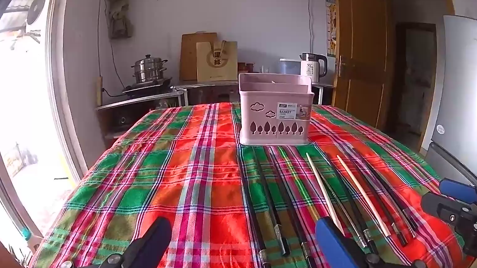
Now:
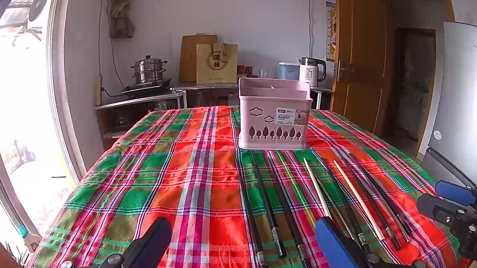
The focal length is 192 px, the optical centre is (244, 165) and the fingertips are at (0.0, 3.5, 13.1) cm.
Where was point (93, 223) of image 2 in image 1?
[92, 223]
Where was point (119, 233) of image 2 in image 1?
[118, 232]
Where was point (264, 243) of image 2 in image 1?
[266, 241]
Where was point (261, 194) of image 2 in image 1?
[263, 191]
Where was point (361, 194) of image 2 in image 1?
[365, 189]
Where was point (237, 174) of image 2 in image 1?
[238, 170]
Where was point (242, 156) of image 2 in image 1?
[244, 152]
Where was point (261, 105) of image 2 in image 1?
[262, 100]
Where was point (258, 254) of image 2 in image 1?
[260, 253]
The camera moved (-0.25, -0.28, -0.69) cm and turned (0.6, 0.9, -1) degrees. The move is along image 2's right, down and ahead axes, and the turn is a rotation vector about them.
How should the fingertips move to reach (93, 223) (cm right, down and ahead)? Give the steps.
Same point in image 1: (92, 223)
Lens distortion: too large to triangulate
Estimated depth ≈ 19.3 cm
Right of the camera ≈ -20.7 cm
Down from the camera ≈ 8.0 cm
From the fingertips = (right, down, depth) - fingertips = (-20.7, 8.0, 19.3) - (0.0, 3.5, 13.1) = (-20.7, 4.5, 6.2) cm
Would closing now pinch that exact spot? no
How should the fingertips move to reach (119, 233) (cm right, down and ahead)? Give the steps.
Same point in image 1: (118, 232)
Lens distortion: too large to triangulate
Estimated depth ≈ 18.9 cm
Right of the camera ≈ -15.4 cm
Down from the camera ≈ 8.4 cm
From the fingertips = (right, down, depth) - fingertips = (-15.4, 8.4, 18.9) - (0.0, 3.5, 13.1) = (-15.4, 4.9, 5.8) cm
Would closing now pinch that exact spot? no
